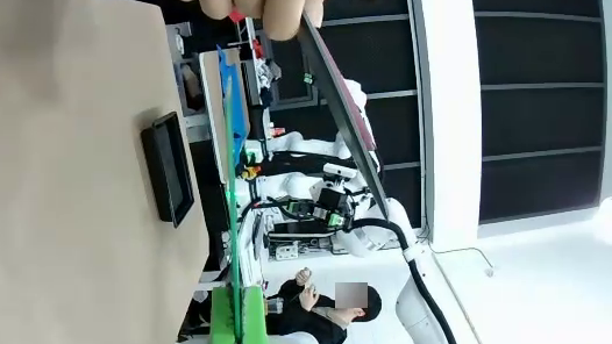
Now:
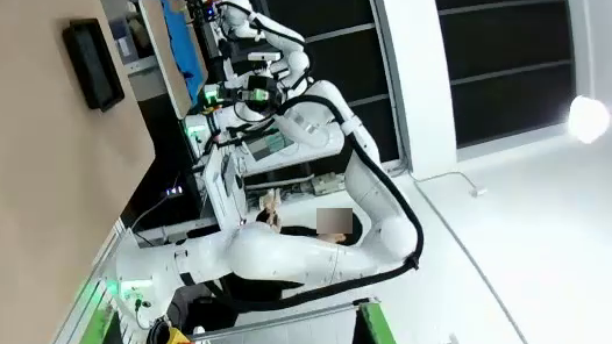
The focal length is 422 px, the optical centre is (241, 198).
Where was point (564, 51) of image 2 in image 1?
[597, 138]
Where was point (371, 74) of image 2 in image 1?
[405, 141]
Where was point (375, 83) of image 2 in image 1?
[408, 149]
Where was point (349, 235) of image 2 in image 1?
[366, 309]
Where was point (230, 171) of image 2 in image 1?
[260, 232]
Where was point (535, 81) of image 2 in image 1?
[564, 166]
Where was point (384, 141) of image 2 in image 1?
[409, 207]
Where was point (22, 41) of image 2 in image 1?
[103, 155]
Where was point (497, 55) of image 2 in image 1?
[531, 136]
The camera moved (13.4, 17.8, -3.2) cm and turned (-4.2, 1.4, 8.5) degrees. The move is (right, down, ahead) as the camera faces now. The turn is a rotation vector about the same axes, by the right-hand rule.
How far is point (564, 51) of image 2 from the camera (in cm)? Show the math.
In image 1: (597, 138)
Lens distortion: too large to triangulate
Depth ≈ 415.5 cm
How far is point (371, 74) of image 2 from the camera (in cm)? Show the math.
In image 1: (405, 141)
Lens distortion: too large to triangulate
Depth ≈ 461.5 cm
